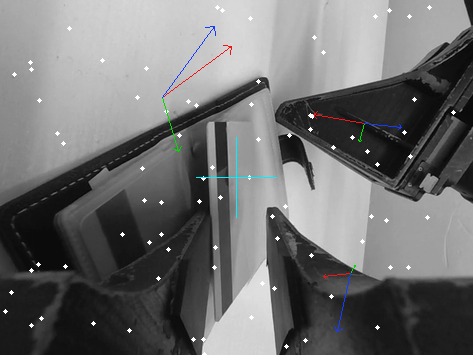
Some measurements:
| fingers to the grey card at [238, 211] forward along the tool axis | 1.0 centimeters |
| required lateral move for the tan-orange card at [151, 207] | left |
